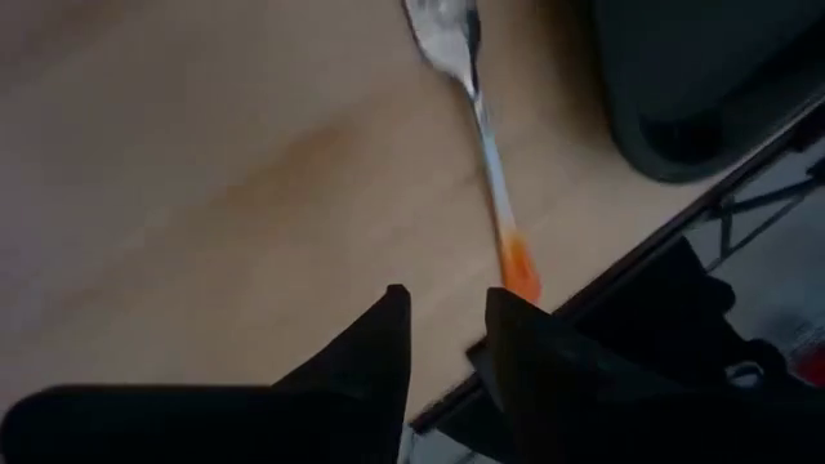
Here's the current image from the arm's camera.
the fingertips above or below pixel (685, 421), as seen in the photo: above
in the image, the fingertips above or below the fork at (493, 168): below
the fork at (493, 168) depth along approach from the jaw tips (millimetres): 72
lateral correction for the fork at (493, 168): right
